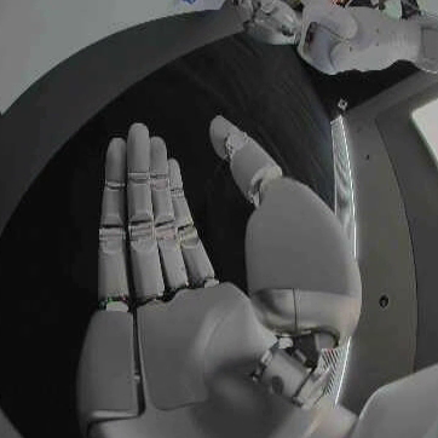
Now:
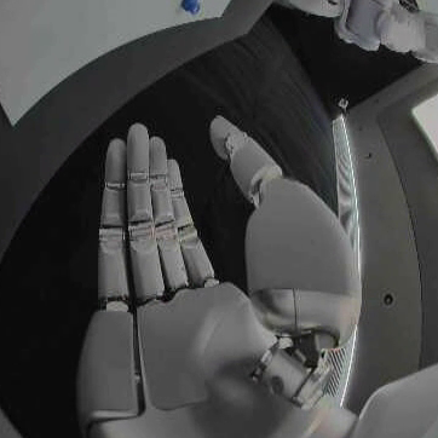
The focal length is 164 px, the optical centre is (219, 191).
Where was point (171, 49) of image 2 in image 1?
[168, 39]
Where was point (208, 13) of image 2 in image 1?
[206, 5]
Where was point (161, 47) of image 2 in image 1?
[158, 37]
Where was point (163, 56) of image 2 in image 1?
[161, 47]
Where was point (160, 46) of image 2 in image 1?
[157, 36]
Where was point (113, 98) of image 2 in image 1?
[108, 88]
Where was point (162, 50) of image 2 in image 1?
[159, 40]
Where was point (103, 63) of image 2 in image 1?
[98, 50]
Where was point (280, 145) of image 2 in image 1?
[278, 144]
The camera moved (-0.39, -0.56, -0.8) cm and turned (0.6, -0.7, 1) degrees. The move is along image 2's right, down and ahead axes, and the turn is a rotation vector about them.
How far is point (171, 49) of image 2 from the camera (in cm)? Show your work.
In image 1: (168, 39)
Lens distortion: too large to triangulate
Depth by eye ~ 26.1 cm
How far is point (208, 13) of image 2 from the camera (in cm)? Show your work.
In image 1: (206, 5)
Lens distortion: too large to triangulate
Depth by eye ~ 24.5 cm
